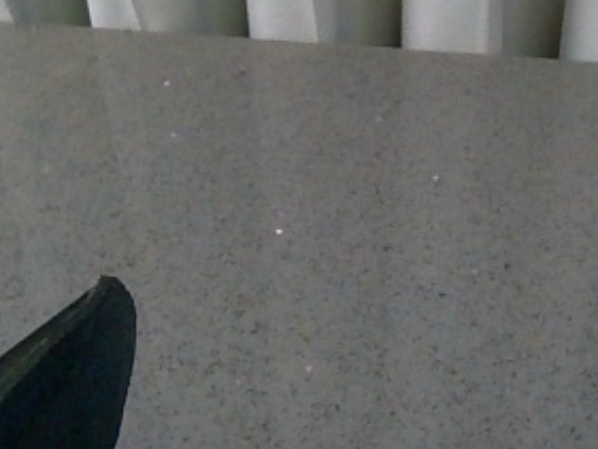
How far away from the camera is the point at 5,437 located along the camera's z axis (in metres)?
0.08

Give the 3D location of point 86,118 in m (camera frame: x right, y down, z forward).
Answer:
(-0.148, -0.076, 0.612)

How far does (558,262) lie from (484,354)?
0.272 feet

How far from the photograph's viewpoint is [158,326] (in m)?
0.44

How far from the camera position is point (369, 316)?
437mm

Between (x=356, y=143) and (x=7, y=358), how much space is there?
0.49 m

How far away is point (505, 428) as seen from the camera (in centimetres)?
37.6

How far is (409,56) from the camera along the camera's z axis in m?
0.67

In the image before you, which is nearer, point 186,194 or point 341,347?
point 341,347

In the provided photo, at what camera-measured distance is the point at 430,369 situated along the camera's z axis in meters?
0.41

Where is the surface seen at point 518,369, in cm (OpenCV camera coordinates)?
(10.4, 6.8, 40.2)

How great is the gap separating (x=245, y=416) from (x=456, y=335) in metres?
0.11

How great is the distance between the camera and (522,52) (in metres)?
0.68

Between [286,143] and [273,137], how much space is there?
0.45 inches

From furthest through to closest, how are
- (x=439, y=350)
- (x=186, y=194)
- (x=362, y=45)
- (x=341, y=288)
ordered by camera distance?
(x=362, y=45)
(x=186, y=194)
(x=341, y=288)
(x=439, y=350)

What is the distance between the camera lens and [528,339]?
41.7 centimetres

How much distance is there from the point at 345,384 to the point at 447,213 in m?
0.14

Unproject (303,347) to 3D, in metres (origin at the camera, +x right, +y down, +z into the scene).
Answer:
(0.003, 0.059, 0.423)

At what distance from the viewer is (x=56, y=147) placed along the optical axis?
1.910 ft

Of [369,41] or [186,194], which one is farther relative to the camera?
[369,41]

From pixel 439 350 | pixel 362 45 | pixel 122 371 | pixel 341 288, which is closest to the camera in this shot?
pixel 122 371

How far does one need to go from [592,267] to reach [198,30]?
0.42m

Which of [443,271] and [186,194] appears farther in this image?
[186,194]
